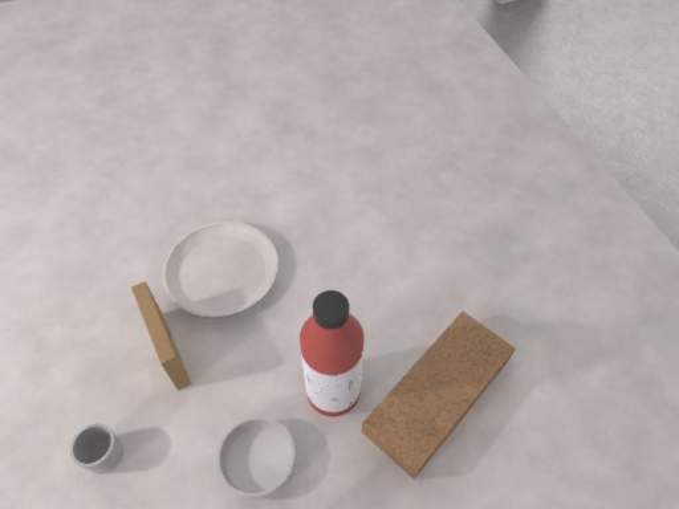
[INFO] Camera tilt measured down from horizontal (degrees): 55
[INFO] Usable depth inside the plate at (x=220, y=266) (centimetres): 1.1
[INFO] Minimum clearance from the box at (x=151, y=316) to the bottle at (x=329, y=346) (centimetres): 12.6
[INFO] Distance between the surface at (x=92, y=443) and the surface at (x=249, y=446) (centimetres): 16.0
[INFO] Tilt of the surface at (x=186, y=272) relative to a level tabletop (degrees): 1
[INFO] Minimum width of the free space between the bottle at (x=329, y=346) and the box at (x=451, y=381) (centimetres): 2.3
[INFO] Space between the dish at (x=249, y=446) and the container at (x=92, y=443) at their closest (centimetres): 9.8
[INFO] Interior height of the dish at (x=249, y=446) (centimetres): 1.9
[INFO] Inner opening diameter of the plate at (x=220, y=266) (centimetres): 13.3
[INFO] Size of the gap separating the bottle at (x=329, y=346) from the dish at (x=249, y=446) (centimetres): 3.8
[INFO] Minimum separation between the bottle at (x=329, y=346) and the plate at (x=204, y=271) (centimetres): 10.8
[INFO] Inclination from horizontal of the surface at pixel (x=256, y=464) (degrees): 0
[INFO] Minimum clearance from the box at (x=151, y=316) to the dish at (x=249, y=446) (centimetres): 7.5
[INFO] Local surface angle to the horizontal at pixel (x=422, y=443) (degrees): 0
